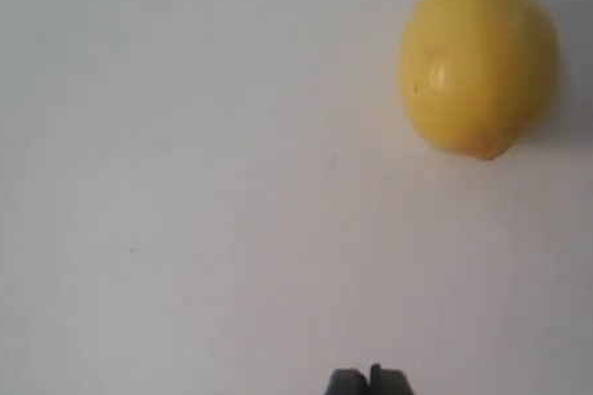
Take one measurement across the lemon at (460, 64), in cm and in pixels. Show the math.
Actual size ~ 5.5 cm
Opposite edges: (400, 64), (558, 64)
Apparent size = 558 - 400 = 158 px
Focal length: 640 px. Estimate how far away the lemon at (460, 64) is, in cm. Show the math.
Distance = focal length * actual size / apparent size = 640 * 5.5 / 158 = 22.3 cm
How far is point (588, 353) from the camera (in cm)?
26.3
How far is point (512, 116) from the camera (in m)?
0.224
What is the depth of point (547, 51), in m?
0.223
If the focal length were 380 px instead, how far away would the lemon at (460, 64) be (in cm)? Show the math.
Distance = focal length * actual size / apparent size = 380 * 5.5 / 158 = 13.2 cm
